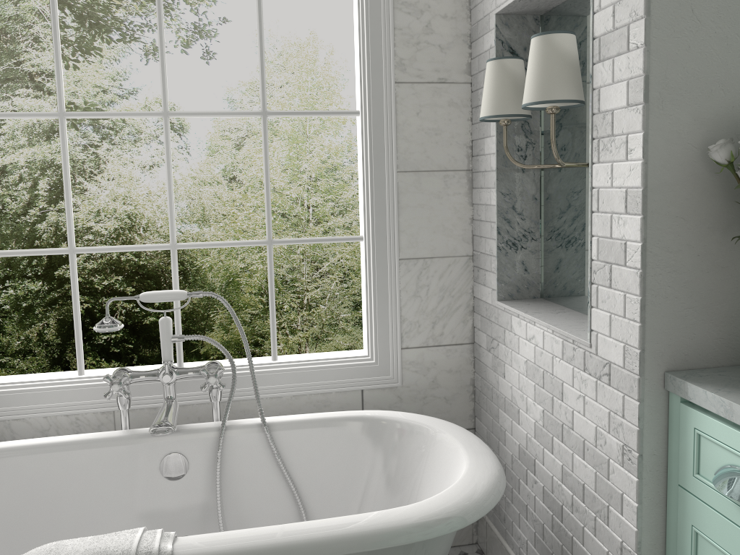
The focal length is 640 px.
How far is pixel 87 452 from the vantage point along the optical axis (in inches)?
89.1

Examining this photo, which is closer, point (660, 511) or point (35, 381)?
point (660, 511)

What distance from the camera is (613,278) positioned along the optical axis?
5.54 feet

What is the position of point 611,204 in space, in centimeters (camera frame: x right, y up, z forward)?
(64, 12, 168)

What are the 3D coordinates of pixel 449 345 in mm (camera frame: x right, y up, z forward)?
(347, -410, 2781)

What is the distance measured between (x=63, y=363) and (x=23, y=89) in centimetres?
309

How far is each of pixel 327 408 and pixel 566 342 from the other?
45.1 inches

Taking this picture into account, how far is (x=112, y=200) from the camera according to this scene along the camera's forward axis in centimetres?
729

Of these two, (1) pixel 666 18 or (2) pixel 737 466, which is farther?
(1) pixel 666 18

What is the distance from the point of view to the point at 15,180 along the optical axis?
279 inches

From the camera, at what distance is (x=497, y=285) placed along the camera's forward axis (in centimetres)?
249

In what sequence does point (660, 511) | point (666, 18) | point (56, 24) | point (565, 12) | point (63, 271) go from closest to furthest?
point (666, 18) < point (660, 511) < point (565, 12) < point (56, 24) < point (63, 271)

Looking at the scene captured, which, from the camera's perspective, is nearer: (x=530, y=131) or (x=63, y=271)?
(x=530, y=131)

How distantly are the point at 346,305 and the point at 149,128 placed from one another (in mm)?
3096

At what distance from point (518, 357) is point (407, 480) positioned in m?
0.60

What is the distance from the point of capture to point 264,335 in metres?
7.75

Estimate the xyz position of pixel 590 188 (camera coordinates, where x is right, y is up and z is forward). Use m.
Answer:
(0.61, 0.17, 1.78)

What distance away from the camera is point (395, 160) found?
8.71 feet

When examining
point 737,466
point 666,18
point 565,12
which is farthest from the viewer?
point 565,12

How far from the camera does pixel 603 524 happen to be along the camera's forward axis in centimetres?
180

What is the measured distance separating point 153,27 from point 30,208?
245 cm

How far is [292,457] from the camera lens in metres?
2.39

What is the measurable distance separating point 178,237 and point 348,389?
5.26 meters
